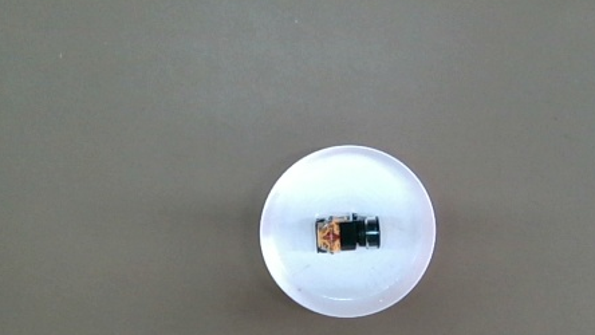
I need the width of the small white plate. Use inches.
It's about 7.3 in across.
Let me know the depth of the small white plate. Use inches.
Looks like 21.7 in.
